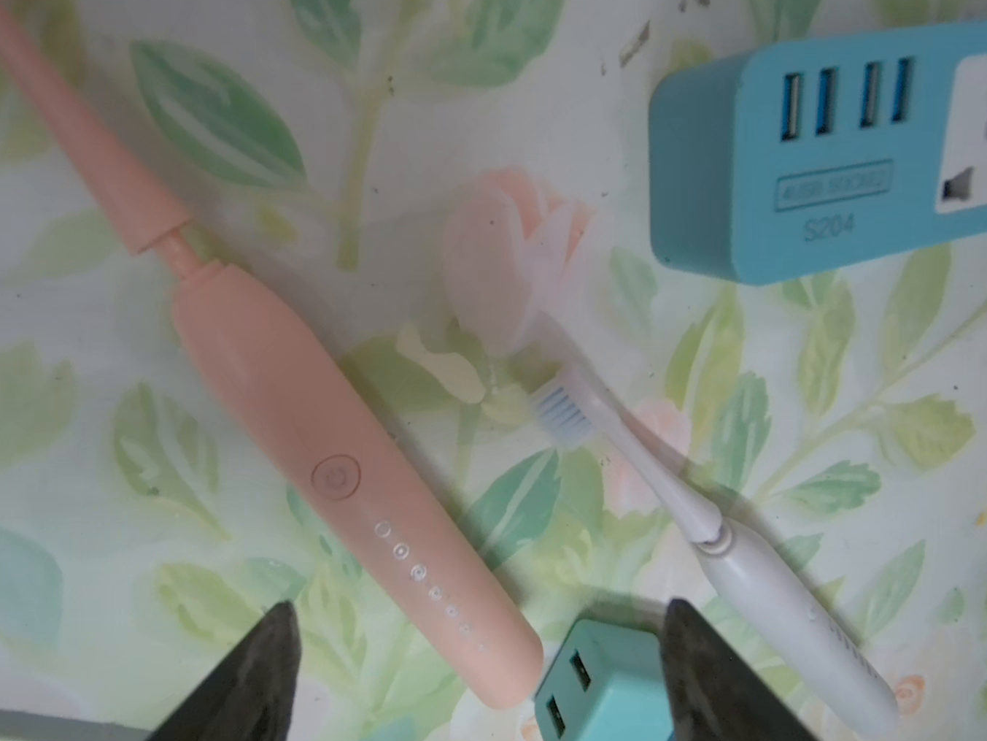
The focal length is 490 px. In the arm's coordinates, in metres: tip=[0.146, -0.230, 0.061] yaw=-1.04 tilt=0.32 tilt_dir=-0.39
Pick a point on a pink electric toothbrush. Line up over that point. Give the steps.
Pink electric toothbrush: pixel (316, 417)
Going straight down, the gripper lands at: (451, 521)
Offset right in the image ≈ -0.031 m
Offset up in the image ≈ 0.033 m
Image right, in the arm's axes = (cos(yaw), sin(yaw)) = (cos(-1.04), sin(-1.04)) = (0.506, -0.862)
Image up, in the arm's axes = (-sin(yaw), cos(yaw)) = (0.862, 0.506)
Move = offset right * image right + offset up * image up = -0.031 * (0.506, -0.862) + 0.033 * (0.862, 0.506) = (0.013, 0.043) m
Target = tip + move = (0.146, -0.230) + (0.013, 0.043) = (0.159, -0.187) m
Length of the move = sqrt(0.013^2 + 0.043^2) = 0.045 m
Lined up already (within 0.02 m)? 0.045 >= 0.02, so no
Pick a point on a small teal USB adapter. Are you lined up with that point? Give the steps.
Small teal USB adapter: pixel (604, 696)
Going straight down, the gripper lands at: (451, 521)
Offset right in the image ≈ 0.047 m
Offset up in the image ≈ -0.065 m
Image right, in the arm's axes = (cos(yaw), sin(yaw)) = (cos(-1.04), sin(-1.04)) = (0.506, -0.862)
Image up, in the arm's axes = (-sin(yaw), cos(yaw)) = (0.862, 0.506)
Move = offset right * image right + offset up * image up = 0.047 * (0.506, -0.862) + (-0.065) * (0.862, 0.506) = (-0.032, -0.073) m
Target = tip + move = (0.146, -0.230) + (-0.032, -0.073) = (0.114, -0.303) m
Length of the move = sqrt((-0.032)^2 + (-0.073)^2) = 0.080 m
Lined up (within 0.02 m)? 0.080 >= 0.02, so no
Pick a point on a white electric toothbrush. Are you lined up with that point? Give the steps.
White electric toothbrush: pixel (786, 615)
Going straight down, the gripper lands at: (451, 521)
Offset right in the image ≈ 0.114 m
Offset up in the image ≈ -0.052 m
Image right, in the arm's axes = (cos(yaw), sin(yaw)) = (cos(-1.04), sin(-1.04)) = (0.506, -0.862)
Image up, in the arm's axes = (-sin(yaw), cos(yaw)) = (0.862, 0.506)
Move = offset right * image right + offset up * image up = 0.114 * (0.506, -0.862) + (-0.052) * (0.862, 0.506) = (0.013, -0.125) m
Target = tip + move = (0.146, -0.230) + (0.013, -0.125) = (0.159, -0.355) m
Length of the move = sqrt(0.013^2 + (-0.125)^2) = 0.126 m
Lined up (within 0.02 m)? 0.126 >= 0.02, so no
